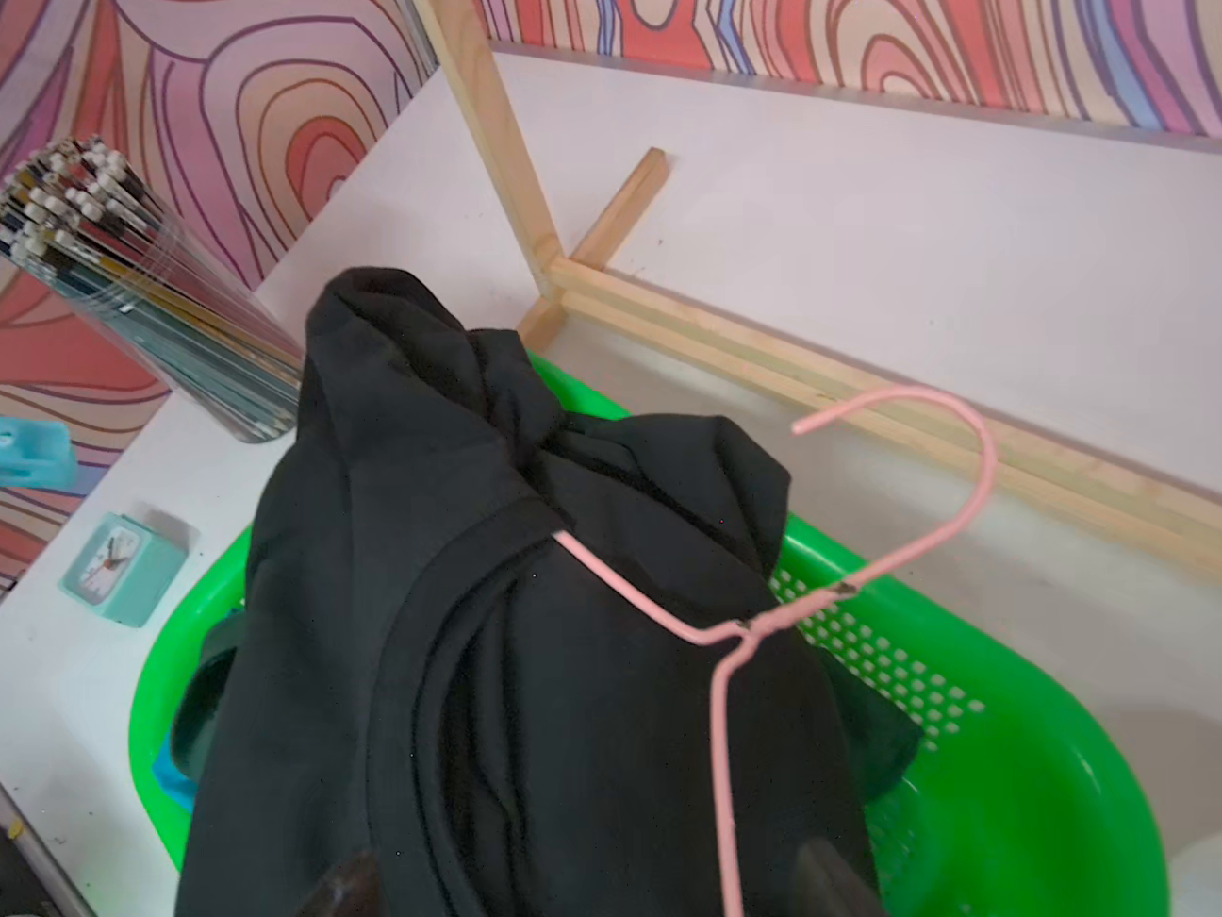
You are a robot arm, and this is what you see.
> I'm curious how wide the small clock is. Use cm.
roughly 7 centimeters
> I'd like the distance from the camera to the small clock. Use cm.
roughly 44 centimeters
